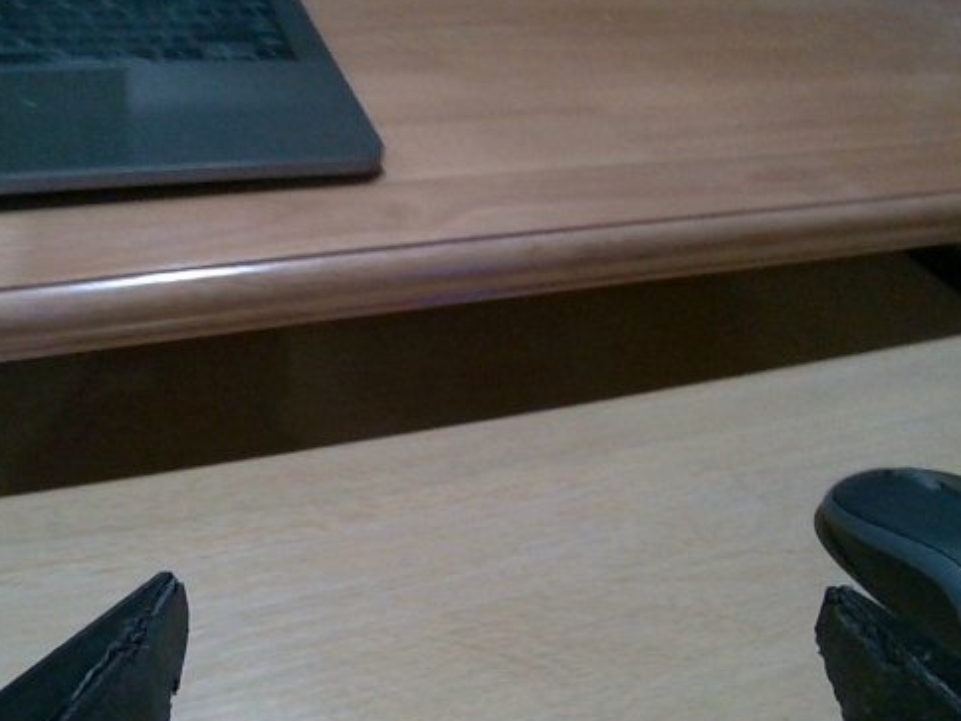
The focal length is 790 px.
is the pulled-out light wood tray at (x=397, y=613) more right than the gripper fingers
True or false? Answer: False.
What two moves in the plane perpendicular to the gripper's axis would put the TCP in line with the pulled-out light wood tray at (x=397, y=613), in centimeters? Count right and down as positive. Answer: [-2.0, 10.2]
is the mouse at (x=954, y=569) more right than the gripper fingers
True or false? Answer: True.
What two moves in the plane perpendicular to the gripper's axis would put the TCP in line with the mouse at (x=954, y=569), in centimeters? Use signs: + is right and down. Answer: [15.2, 8.5]
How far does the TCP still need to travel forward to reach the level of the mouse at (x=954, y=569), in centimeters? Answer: 11.2
